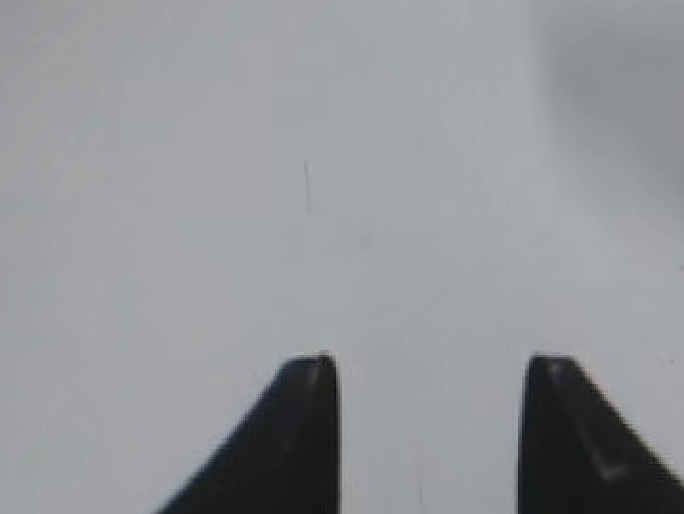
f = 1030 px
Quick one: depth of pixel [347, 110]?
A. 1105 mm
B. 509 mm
B. 509 mm
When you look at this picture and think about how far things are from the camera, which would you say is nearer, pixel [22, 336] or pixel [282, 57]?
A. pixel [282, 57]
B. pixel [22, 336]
B. pixel [22, 336]
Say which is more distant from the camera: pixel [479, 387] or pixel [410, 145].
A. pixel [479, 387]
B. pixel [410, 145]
B. pixel [410, 145]
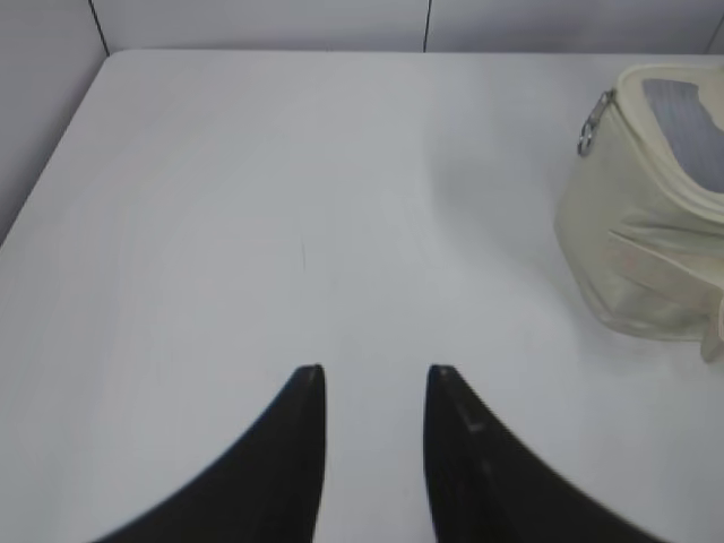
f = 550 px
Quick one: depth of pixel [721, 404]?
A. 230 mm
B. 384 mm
B. 384 mm
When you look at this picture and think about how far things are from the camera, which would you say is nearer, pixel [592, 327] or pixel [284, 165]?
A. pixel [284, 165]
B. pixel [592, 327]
B. pixel [592, 327]
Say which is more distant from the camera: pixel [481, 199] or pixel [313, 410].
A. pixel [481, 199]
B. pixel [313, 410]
A. pixel [481, 199]
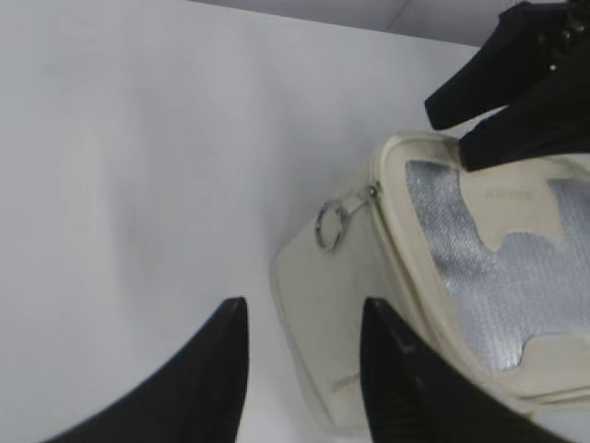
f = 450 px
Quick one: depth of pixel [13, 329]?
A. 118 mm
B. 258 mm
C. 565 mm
B. 258 mm
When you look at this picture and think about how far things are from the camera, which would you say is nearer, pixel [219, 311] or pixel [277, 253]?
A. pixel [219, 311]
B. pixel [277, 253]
A. pixel [219, 311]
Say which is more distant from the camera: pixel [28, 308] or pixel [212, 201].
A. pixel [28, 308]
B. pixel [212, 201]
B. pixel [212, 201]
